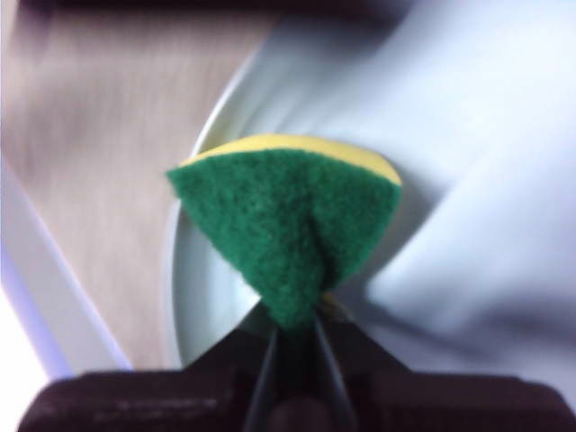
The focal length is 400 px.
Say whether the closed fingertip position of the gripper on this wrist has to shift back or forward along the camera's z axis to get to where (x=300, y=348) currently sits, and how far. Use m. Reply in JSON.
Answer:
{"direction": "back", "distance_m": 0.021}

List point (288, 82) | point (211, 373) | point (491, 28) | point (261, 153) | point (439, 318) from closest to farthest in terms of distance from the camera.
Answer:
1. point (211, 373)
2. point (261, 153)
3. point (491, 28)
4. point (439, 318)
5. point (288, 82)

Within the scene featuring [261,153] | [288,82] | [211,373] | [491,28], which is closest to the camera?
[211,373]

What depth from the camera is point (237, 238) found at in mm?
118

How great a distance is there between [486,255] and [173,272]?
5.64 inches

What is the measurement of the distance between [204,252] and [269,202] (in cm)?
10.2

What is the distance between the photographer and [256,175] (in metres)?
0.12

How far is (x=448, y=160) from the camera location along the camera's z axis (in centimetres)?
15.7

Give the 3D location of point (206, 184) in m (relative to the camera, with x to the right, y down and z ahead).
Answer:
(-0.027, -0.009, 0.122)

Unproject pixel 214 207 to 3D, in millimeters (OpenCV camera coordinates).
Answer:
(-24, -2, 121)

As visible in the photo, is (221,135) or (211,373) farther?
(221,135)

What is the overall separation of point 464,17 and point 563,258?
0.09 metres

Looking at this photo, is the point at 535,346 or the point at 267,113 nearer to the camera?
the point at 535,346

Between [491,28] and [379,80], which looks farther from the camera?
[379,80]

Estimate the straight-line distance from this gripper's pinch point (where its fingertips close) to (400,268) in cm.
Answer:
5.6

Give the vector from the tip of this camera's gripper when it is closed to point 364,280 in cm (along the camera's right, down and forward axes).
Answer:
(3.0, 0.2, 4.2)

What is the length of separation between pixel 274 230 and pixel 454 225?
0.265 feet

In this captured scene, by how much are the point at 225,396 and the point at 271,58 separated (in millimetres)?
160

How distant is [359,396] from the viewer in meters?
0.07

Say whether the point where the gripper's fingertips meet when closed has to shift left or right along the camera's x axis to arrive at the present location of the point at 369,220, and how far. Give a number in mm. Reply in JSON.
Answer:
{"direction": "right", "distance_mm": 24}

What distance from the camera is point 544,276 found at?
0.15 meters

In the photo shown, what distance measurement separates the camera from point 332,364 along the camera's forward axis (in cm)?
8.6

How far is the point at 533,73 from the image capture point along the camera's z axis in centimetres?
14.0

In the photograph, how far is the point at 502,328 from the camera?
0.509 ft

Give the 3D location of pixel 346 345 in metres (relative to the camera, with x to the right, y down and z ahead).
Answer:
(0.012, 0.030, 0.092)

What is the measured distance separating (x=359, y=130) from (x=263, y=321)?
0.330ft

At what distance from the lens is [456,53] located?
0.489 feet
